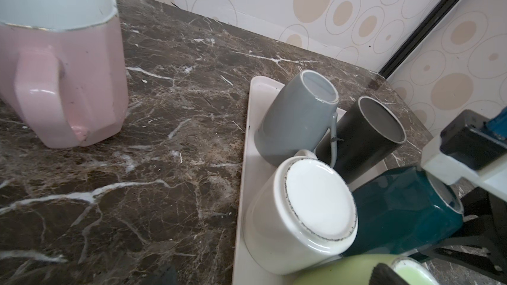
Between the white mug at (299, 219) and the pink mug at (57, 48), the object the gripper's fingertips would have to travel farther to reach is the pink mug.
toward the pink mug at (57, 48), the camera-relative depth direction for the dark teal mug at (410, 209): closer
The answer for where the pink mug at (57, 48) is vertically in the image relative to the dark teal mug at (410, 209) is up.
The side of the image the dark teal mug at (410, 209) must move toward to reach the white mug at (299, 219) is the left.
